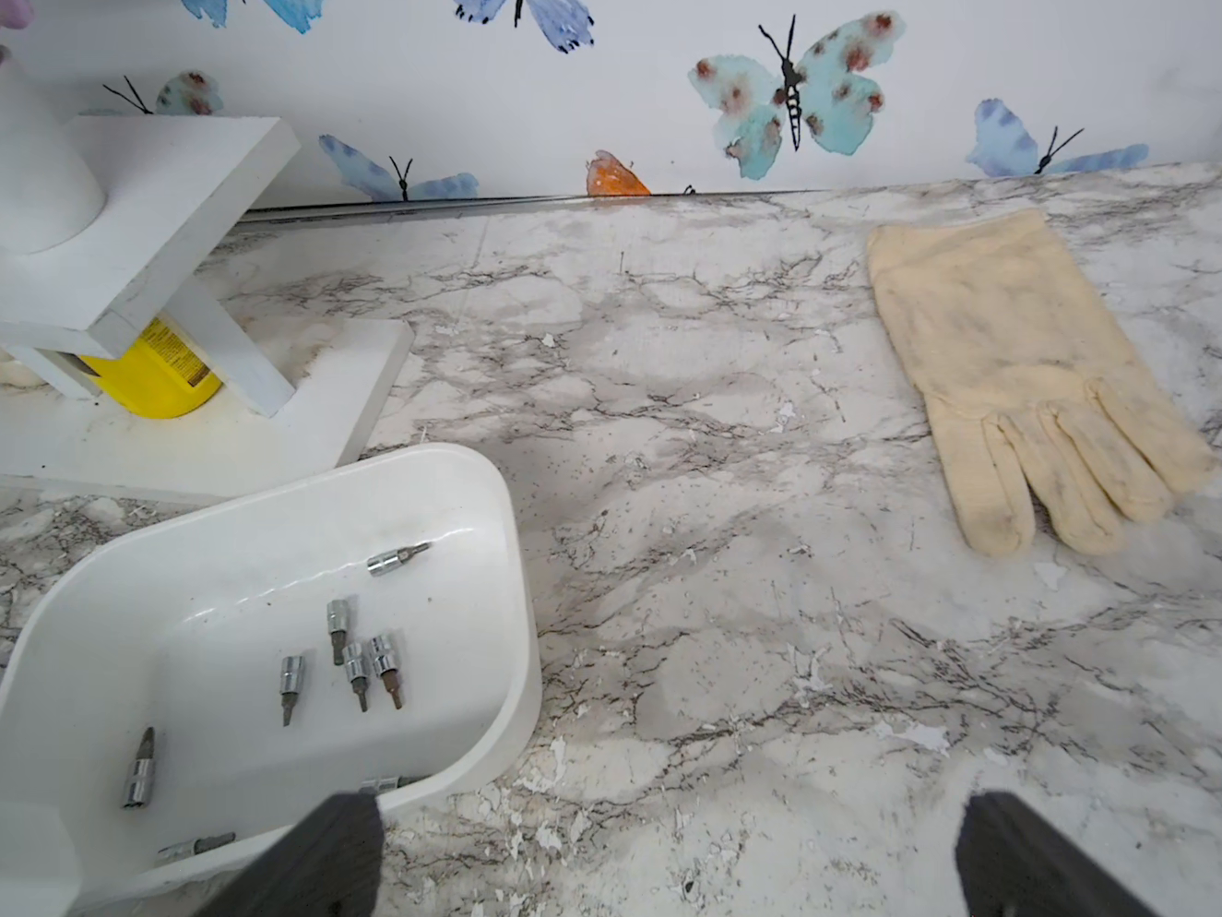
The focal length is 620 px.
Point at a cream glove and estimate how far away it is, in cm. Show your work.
Location: (1010, 363)
Opposite edges: (896, 226), (1123, 542)
Size in pixels = sqrt((1123 - 896)^2 + (542 - 226)^2) = 389 px
Physical size: about 24.1 cm
Depth = focal length * physical size / size in pixels = 620 * 24.1 / 389 = 38.4 cm
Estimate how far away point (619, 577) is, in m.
0.347
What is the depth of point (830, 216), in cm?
48.5
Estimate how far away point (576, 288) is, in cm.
47.5
